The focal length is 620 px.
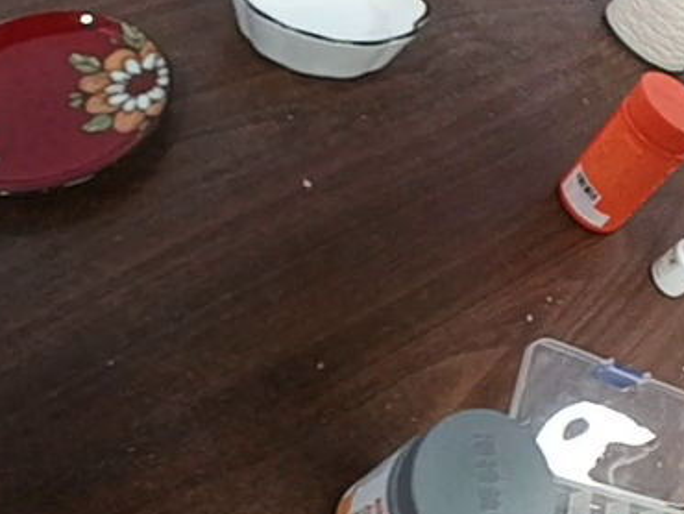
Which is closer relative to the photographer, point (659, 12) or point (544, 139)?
point (544, 139)

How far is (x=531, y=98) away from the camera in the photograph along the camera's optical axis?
0.463 metres

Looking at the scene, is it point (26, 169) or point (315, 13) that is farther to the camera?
point (315, 13)

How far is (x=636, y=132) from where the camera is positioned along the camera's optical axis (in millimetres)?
335

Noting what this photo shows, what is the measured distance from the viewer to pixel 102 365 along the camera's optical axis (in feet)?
0.915

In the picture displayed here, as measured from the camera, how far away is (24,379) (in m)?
0.265

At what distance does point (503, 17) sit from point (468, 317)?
0.314 metres

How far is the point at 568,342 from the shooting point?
13.80 inches

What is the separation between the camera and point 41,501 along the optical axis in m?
0.238

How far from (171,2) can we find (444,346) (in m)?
0.315

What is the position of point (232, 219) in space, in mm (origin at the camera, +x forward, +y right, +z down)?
(338, -60, -21)

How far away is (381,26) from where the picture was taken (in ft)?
1.418

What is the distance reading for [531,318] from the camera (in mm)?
352

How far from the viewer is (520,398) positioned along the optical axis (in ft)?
0.994

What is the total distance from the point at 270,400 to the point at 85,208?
0.482 feet

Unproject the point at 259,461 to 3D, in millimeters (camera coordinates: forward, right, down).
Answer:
(273, -38, 93)

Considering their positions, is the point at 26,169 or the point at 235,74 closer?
the point at 26,169

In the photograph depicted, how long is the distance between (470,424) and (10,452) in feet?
0.667

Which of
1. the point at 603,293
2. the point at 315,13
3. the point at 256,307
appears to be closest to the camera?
the point at 256,307

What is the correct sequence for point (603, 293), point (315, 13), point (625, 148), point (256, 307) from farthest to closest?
point (315, 13)
point (603, 293)
point (625, 148)
point (256, 307)

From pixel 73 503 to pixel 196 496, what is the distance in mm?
57

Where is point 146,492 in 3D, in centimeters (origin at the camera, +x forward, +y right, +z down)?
(25.3, -8.7, 10.4)

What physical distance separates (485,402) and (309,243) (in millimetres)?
128
